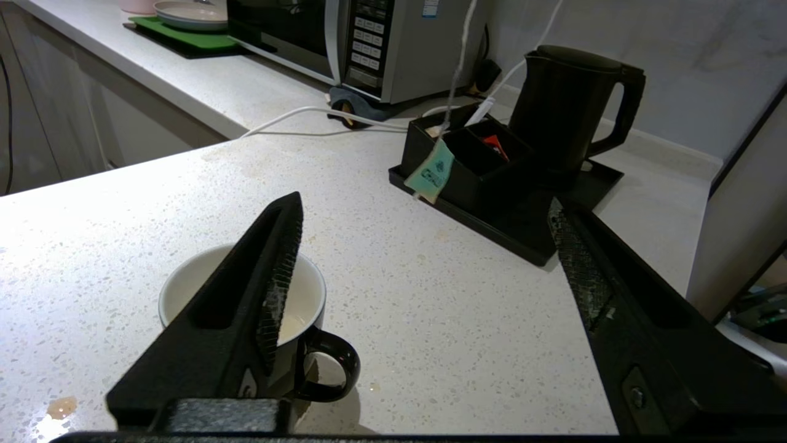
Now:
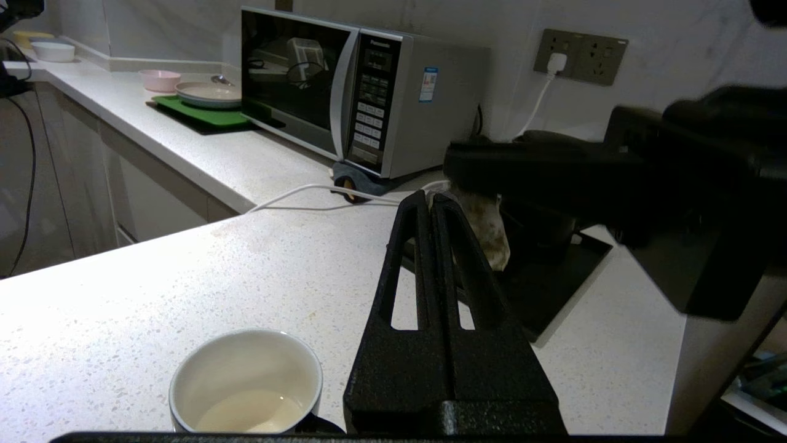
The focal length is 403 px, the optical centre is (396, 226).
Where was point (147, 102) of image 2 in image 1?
[125, 23]
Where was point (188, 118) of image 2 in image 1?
[171, 40]
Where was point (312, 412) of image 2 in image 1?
[315, 326]
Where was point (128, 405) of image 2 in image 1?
[122, 325]
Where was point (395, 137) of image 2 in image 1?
[395, 60]
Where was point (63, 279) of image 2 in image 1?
[44, 202]
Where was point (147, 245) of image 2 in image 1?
[133, 168]
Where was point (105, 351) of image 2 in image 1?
[95, 273]
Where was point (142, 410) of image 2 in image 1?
[137, 329]
